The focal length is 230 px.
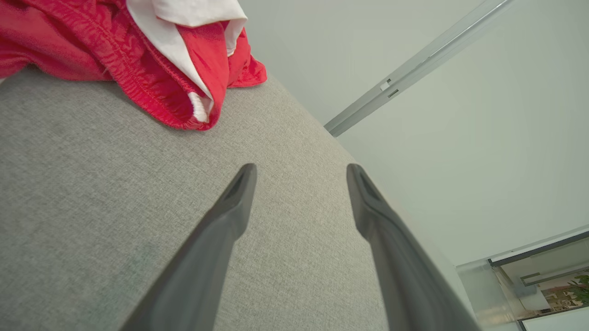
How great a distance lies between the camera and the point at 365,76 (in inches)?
26.76

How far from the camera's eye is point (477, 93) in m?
0.652

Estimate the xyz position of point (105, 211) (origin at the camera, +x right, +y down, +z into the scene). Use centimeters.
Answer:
(-11.7, 3.3, 13.3)

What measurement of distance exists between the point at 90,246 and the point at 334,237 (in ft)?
0.737

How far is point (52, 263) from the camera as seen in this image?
0.108m

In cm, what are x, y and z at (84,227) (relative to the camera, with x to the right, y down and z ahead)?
(-12.1, 4.0, 12.3)

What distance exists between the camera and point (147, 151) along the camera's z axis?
0.167m

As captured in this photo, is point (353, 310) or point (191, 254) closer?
point (191, 254)

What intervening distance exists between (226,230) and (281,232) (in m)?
0.152

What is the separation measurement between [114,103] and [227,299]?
0.556 ft

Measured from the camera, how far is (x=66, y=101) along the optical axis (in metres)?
0.145

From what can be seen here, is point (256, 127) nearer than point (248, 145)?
No

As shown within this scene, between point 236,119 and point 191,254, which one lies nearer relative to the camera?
point 191,254

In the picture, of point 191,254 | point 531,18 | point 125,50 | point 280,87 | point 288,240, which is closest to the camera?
point 191,254

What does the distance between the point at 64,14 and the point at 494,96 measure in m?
0.911

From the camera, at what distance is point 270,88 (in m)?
0.366

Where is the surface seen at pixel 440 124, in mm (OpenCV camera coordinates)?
(478, -108, 728)

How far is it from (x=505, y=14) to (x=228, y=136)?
0.749m

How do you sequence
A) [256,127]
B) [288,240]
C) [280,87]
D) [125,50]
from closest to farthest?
[125,50], [288,240], [256,127], [280,87]

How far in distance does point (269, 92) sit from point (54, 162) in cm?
27.4

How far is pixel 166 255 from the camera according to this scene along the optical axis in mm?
144

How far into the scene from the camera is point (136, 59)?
0.170 m

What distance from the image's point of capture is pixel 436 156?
0.794 meters
